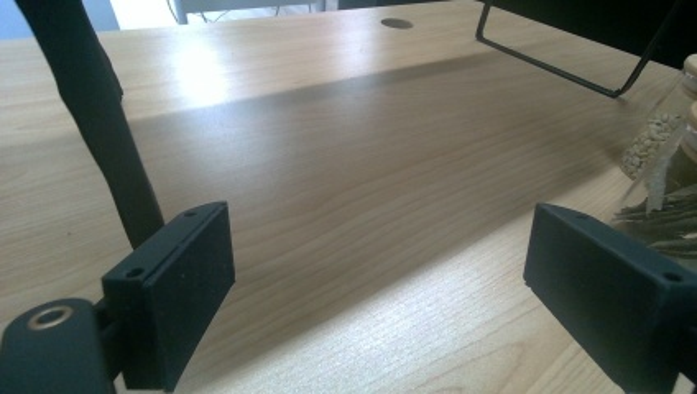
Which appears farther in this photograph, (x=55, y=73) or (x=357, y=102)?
(x=357, y=102)

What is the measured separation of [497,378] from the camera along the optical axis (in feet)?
0.50

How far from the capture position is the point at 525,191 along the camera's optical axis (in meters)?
0.25

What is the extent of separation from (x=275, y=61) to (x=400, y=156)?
0.656ft

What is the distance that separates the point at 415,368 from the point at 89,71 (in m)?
0.16

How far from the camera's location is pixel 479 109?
0.34 m

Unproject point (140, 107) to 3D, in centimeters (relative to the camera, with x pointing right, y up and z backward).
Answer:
(-17.2, 7.4, -29.4)

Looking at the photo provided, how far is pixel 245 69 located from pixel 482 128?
0.782 feet

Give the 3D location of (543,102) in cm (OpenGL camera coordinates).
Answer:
(19.8, 9.6, -36.0)

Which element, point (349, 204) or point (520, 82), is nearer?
point (349, 204)

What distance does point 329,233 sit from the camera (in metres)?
0.21

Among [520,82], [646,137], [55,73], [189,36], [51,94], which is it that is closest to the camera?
[55,73]

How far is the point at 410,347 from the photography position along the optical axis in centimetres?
16.0

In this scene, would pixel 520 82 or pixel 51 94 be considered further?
pixel 520 82

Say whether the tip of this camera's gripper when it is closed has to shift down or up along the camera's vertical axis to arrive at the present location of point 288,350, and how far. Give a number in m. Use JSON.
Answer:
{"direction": "down", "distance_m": 0.059}

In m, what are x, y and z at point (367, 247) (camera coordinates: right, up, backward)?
(0.011, -0.028, -0.202)

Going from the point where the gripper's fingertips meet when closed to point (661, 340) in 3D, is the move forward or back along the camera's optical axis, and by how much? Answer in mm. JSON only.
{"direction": "back", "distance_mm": 59}

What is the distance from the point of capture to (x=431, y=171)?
259mm

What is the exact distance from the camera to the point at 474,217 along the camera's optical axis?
226 mm

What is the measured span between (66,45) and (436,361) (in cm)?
17.6

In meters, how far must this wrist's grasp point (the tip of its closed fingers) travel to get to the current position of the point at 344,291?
0.08

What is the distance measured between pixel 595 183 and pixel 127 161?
11.73 inches

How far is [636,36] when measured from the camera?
58.0 centimetres

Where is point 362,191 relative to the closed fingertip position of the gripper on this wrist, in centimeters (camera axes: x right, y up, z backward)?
(0.0, 1.1, -12.3)

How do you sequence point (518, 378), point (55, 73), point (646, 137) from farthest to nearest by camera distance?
point (646, 137)
point (518, 378)
point (55, 73)

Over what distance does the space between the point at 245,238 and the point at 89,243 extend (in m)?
0.08

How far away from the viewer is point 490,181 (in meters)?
0.26
